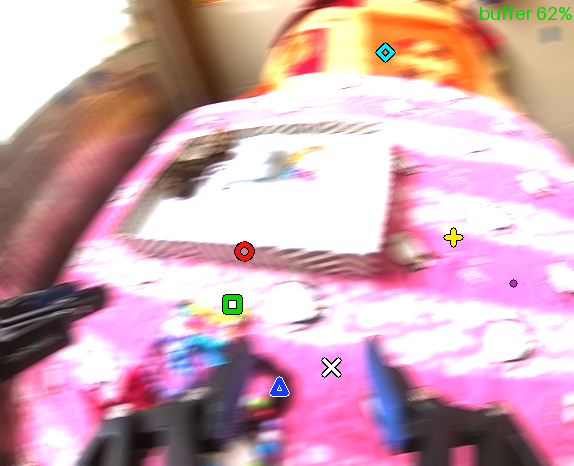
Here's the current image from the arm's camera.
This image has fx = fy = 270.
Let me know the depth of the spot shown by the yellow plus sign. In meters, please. I'd say 0.227 m.
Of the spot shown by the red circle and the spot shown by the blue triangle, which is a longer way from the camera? It would be the spot shown by the red circle.
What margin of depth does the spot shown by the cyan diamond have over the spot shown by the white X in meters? 0.260 m, approximately.
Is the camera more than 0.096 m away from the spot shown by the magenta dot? yes
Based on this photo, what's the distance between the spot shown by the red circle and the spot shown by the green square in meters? 0.049 m or so.
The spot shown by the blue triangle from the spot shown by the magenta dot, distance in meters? About 0.229 m.
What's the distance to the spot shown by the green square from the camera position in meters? 0.232 m, roughly.
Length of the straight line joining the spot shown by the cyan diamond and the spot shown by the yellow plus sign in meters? Best guess: 0.440 m.
